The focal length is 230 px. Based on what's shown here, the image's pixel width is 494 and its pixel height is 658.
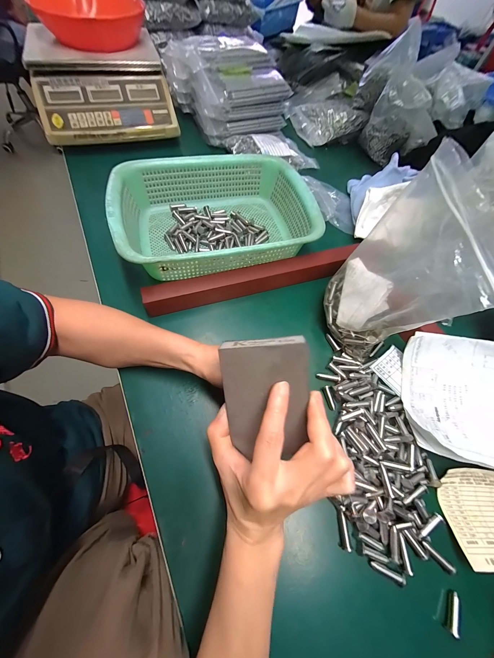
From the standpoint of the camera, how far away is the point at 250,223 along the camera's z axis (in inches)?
16.42

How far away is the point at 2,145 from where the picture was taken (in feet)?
4.859

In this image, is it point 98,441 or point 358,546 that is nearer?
point 358,546

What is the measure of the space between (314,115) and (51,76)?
1.800 feet

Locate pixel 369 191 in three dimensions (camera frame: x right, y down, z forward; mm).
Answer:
(210, -235, 394)

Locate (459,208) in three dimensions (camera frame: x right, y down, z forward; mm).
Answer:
(171, -97, 185)

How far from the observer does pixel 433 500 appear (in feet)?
0.834

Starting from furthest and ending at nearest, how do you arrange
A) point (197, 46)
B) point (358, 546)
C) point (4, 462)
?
point (197, 46)
point (358, 546)
point (4, 462)

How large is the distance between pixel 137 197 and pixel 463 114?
0.751 meters

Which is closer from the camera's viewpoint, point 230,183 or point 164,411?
point 164,411

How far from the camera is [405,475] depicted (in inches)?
9.99

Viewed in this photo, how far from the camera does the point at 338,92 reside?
0.594 metres

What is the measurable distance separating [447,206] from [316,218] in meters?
0.176

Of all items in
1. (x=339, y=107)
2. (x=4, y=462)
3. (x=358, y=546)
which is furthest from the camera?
(x=339, y=107)

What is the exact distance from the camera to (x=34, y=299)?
0.238 meters

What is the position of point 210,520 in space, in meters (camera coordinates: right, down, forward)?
(-0.037, 0.196, 0.234)

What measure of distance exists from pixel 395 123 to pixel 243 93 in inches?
13.26

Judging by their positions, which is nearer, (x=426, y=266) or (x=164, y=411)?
(x=426, y=266)

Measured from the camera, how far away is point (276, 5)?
2.763 ft

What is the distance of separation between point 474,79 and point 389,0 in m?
0.760

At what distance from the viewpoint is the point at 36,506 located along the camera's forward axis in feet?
0.647

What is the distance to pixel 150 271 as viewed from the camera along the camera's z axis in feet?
1.032

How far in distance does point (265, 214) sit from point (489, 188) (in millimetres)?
307
